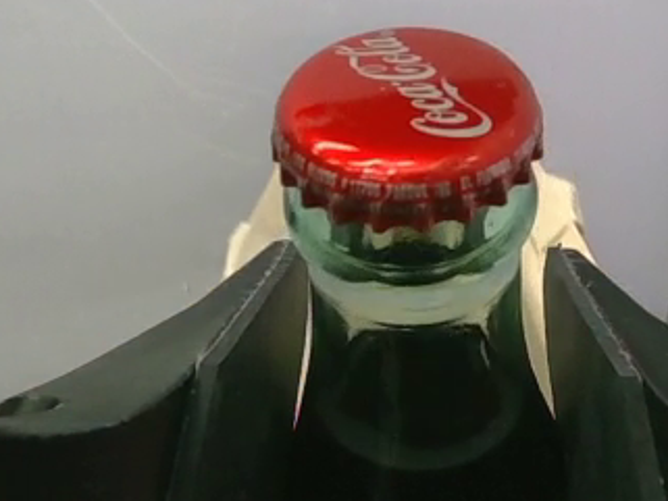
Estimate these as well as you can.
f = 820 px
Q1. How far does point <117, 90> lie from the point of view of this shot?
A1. 49.4 cm

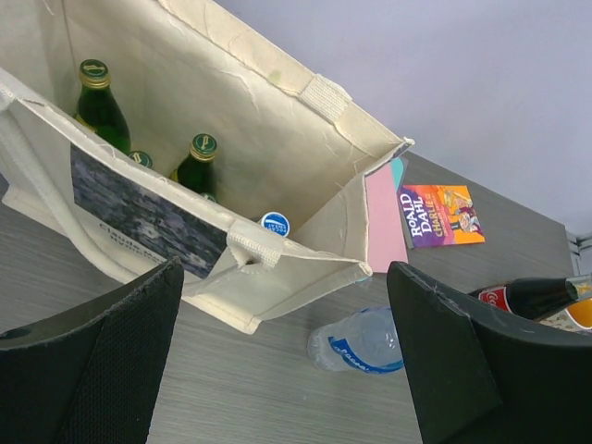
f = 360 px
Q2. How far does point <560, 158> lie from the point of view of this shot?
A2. 72.6 cm

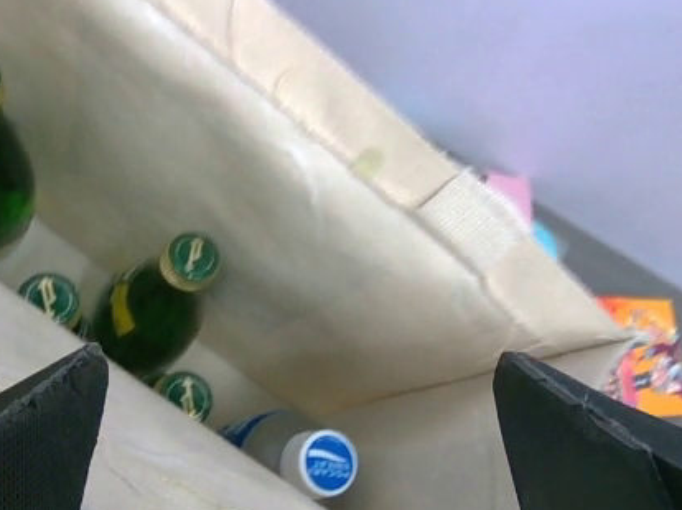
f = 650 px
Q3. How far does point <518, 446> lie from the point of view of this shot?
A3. 13.5 cm

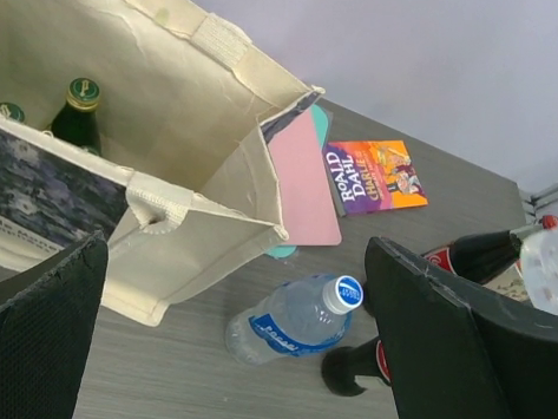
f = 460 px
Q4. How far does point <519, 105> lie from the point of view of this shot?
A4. 83.5 cm

